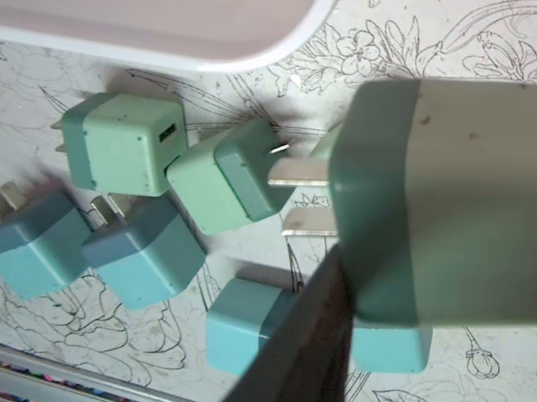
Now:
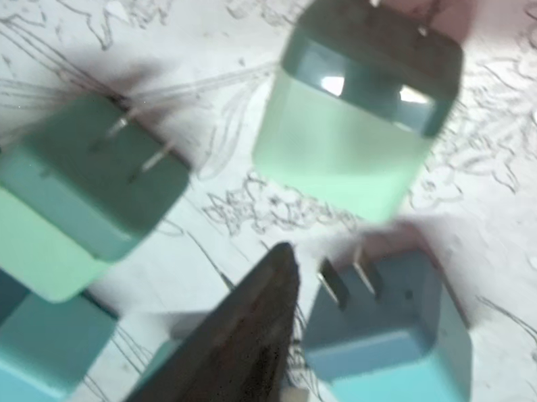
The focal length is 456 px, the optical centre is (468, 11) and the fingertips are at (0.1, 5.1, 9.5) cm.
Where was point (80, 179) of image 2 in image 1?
[258, 173]
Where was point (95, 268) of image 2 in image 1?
[242, 223]
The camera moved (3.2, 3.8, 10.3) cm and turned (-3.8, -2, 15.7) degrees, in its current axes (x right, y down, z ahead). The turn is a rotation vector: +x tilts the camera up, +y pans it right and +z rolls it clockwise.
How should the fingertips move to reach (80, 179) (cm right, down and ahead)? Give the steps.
In image 1: (258, 173)
Lens distortion: small
With the camera's turn undone = (258, 173) rotated by (3.8, 2, -15.7) degrees = (327, 184)
Shift in x = 327 − 80 = 247 px
Pixels from centre = 327 − 468 = -141 px
Depth = (focal length × move right − pixels from centre × move ahead) ÷ shift = (456 × 3.2 − (-141) × 10.3) ÷ 247 = (1459.2 − (-1452.3)) ÷ 247 = 2911.5 ÷ 247 = 11.8 cm
Right of the camera ≈ -10.1 cm
Down from the camera ≈ 4.1 cm
Offset = (right, down, depth) − fingertips = (-10.1, 4.1, 11.8) − (0.1, 5.1, 9.5) = (-10.2, -1.0, 2.3) cm
Between the fingers? no
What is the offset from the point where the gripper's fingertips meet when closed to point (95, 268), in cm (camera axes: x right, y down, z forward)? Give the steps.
In image 1: (242, 223)
Lens distortion: small
With the camera's turn undone = (242, 223) rotated by (3.8, 2, -15.7) degrees = (326, 233)
Shift in x = 326 − 95 = 231 px
Pixels from centre = 326 − 468 = -142 px
Depth = (focal length × move right − pixels from centre × move ahead) ÷ shift = (456 × 3.2 − (-142) × 10.3) ÷ 231 = (1459.2 − (-1462.6)) ÷ 231 = 2921.8 ÷ 231 = 12.6 cm
Right of the camera ≈ -10.3 cm
Down from the camera ≈ 6.7 cm
Offset = (right, down, depth) − fingertips = (-10.3, 6.7, 12.6) − (0.1, 5.1, 9.5) = (-10.4, 1.6, 3.1) cm
Between the fingers? no
